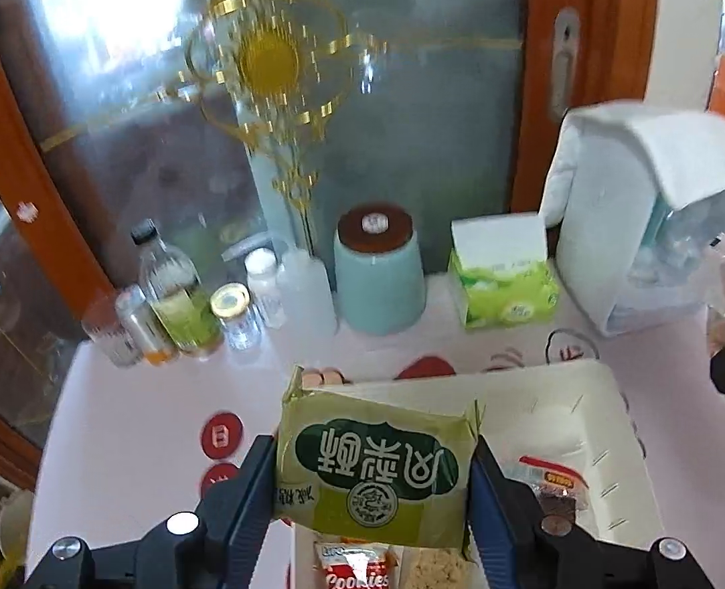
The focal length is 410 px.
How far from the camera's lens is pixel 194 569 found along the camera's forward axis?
0.059 m

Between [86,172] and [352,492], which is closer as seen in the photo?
[352,492]

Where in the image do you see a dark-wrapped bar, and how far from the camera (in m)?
(557,490), 0.308 m

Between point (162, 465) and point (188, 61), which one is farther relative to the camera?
point (162, 465)

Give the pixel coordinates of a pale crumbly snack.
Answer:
(436, 577)

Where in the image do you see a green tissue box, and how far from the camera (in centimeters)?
(503,276), 48.0 centimeters

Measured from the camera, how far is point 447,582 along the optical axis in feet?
0.928

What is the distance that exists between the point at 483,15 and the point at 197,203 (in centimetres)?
40.9

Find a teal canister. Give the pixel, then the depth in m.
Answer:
[379, 276], 0.455 m

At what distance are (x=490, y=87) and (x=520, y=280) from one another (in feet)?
0.794

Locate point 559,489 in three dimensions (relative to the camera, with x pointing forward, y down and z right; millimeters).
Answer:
(309, 171, 179)

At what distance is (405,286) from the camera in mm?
480

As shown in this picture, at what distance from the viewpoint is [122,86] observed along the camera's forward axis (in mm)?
356

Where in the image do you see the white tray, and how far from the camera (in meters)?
(621,423), 0.319 meters

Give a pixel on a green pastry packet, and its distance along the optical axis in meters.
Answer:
[375, 466], 0.099 meters

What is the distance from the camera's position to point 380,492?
9.6cm

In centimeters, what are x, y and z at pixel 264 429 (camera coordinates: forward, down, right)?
(43.9, 15.1, -11.2)

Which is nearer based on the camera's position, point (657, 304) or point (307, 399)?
point (307, 399)

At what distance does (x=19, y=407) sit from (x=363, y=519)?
1094 millimetres

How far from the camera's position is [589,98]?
1.411 ft

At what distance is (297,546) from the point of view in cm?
27.2

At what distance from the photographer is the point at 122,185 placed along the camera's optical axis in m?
0.438
